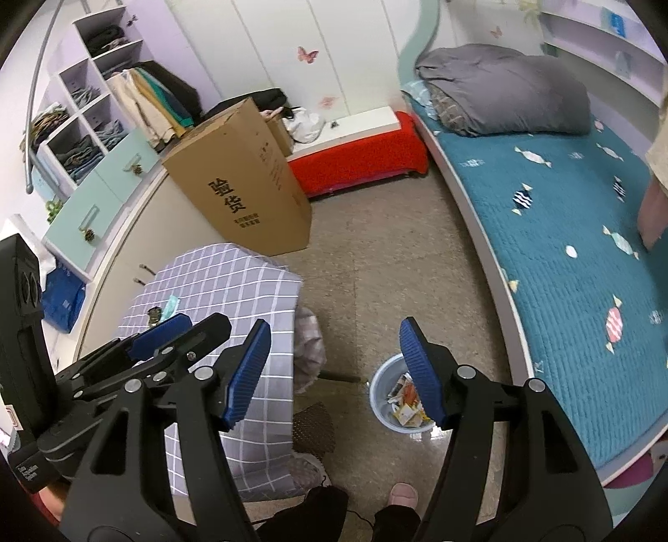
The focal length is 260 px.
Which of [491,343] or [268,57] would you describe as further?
[268,57]

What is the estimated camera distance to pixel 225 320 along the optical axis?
0.143 m

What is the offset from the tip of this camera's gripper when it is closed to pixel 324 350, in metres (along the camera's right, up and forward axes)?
(-0.023, -0.142, 0.341)

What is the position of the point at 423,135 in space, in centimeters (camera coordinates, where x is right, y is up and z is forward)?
(48.0, 66.7, 125.1)

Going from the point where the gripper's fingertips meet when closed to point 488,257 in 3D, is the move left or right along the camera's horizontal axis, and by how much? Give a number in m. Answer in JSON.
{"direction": "right", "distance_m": 0.459}

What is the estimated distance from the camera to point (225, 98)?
134.5 centimetres

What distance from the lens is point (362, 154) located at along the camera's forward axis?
4.489 feet

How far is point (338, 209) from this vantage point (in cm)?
157.1

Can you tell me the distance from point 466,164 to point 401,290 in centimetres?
60.3

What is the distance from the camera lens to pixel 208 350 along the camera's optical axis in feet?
0.405

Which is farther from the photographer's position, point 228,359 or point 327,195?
point 327,195

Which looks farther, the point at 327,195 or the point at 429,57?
the point at 327,195

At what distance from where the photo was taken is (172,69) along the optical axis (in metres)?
1.036

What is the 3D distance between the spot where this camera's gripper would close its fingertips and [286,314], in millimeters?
263

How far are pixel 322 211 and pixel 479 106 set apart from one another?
110.4 cm

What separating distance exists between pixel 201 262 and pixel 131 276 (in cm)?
56.5

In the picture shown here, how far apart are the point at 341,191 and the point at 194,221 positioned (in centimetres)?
93.3

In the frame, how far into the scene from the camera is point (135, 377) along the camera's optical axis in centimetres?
8.1

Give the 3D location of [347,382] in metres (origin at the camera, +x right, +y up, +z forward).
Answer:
(0.046, -0.500, 0.937)

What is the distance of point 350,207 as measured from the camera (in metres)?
1.546

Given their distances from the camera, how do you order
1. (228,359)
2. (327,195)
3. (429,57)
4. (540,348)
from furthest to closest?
1. (327,195)
2. (429,57)
3. (540,348)
4. (228,359)

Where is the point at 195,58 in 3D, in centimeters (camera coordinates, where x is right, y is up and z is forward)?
(-86.8, 122.4, 104.8)

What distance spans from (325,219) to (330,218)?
0.032 metres

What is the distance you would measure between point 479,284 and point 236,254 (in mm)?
966

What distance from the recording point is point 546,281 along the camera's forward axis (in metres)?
0.496

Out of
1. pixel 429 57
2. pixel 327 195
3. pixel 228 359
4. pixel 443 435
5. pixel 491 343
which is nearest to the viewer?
pixel 228 359

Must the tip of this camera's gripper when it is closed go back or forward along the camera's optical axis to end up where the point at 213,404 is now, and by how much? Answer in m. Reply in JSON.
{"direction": "back", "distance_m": 0.066}
